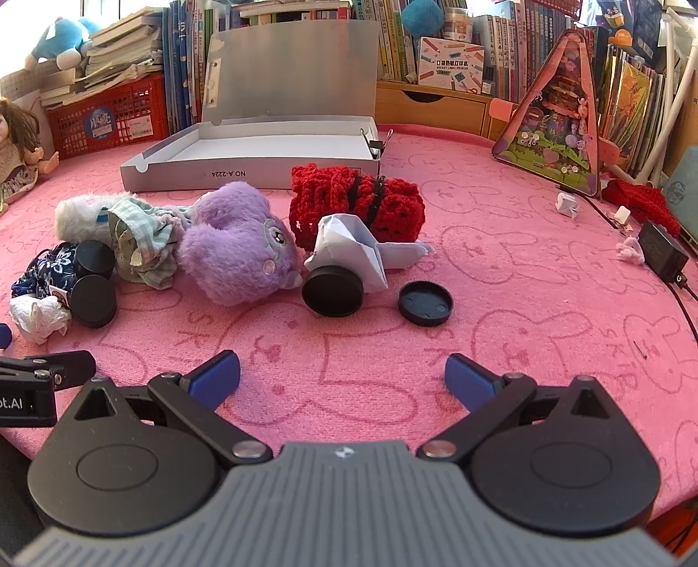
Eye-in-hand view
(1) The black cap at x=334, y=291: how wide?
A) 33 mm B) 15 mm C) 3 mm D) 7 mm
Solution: A
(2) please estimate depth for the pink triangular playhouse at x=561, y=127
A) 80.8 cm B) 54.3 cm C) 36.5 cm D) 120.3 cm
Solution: C
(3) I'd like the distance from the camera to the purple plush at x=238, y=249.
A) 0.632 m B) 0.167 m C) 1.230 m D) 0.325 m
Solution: B
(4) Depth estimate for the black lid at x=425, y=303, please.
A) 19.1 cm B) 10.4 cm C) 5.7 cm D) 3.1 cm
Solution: A
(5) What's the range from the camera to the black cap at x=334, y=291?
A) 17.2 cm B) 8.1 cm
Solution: A
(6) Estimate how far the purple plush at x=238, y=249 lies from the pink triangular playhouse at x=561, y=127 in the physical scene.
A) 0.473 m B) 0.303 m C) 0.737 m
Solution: A
